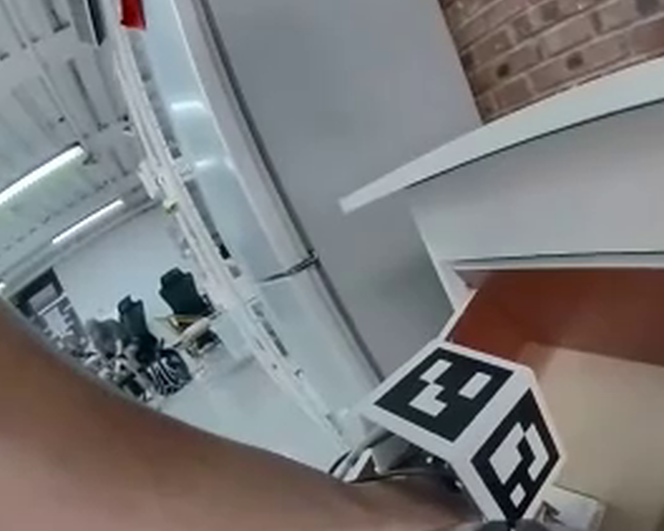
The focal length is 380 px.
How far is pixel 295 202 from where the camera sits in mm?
696

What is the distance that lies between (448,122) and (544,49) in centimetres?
25.7

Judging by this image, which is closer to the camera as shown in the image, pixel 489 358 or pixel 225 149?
pixel 489 358

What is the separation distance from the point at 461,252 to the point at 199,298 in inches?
224.99

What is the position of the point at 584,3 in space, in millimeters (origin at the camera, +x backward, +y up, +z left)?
(-567, 526, -403)

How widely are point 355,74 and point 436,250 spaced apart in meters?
0.519

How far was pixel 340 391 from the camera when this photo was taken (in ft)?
2.824

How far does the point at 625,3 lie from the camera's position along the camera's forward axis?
49.5 centimetres

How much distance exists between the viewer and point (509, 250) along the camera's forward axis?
0.268 metres

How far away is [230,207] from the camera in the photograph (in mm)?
847

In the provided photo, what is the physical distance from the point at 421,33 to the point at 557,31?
28.7cm

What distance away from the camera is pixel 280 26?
2.285 ft

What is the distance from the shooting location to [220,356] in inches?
175.97

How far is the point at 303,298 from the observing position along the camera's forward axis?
27.86 inches

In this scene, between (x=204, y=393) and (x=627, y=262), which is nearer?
(x=627, y=262)

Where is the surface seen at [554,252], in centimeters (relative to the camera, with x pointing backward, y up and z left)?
(-22.7, 1.3, -14.4)

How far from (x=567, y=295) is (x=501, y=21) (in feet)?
2.542

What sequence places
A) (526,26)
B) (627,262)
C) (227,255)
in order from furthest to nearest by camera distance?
(227,255) → (526,26) → (627,262)

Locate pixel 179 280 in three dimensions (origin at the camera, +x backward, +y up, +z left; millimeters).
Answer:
(-5748, -162, 2116)

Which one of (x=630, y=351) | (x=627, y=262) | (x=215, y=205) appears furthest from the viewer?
(x=215, y=205)

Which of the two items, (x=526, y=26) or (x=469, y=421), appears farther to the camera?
(x=526, y=26)

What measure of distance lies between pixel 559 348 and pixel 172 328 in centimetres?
554.6

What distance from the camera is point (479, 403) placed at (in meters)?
0.160
